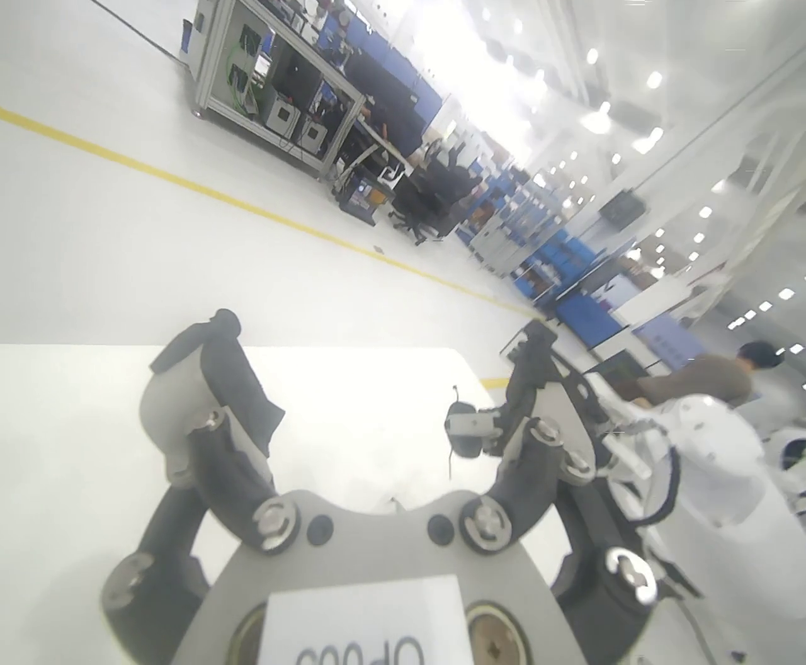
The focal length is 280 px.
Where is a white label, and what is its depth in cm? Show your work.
Location: (359, 620)
Edges: (262, 619), (465, 619)
Span in pixels = 465 − 262 = 203 px
True span ≈ 3.4 cm
Depth = focal length × true span ÷ span in pixels = 280 × 3.4 ÷ 203 = 4.7 cm
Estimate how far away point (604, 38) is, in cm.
418.9
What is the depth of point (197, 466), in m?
0.072
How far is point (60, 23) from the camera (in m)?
1.975
